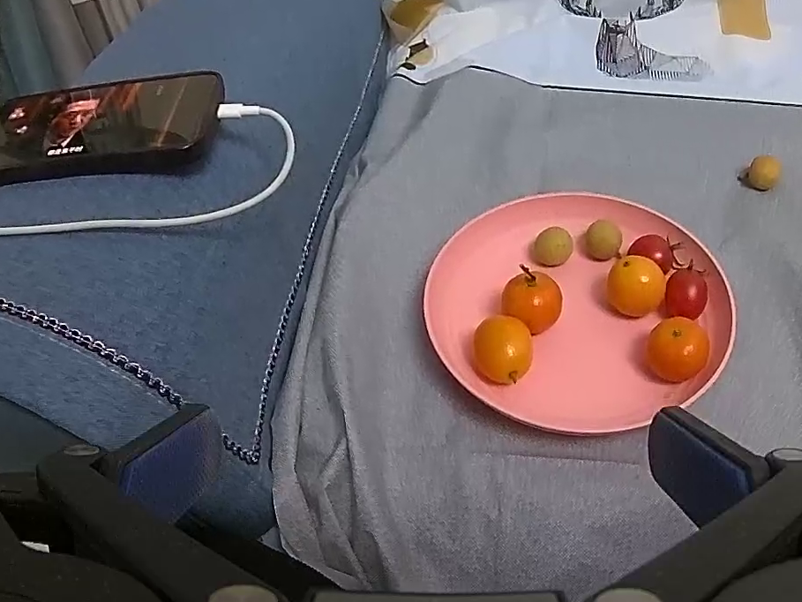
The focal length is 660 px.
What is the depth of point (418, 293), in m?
0.43
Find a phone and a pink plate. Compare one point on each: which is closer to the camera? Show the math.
Phone: at (155, 123), depth: about 32.4 cm
Pink plate: at (587, 381), depth: about 38.2 cm
Depths: 32.4 < 38.2
Answer: phone
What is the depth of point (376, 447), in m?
0.36
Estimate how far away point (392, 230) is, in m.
0.47
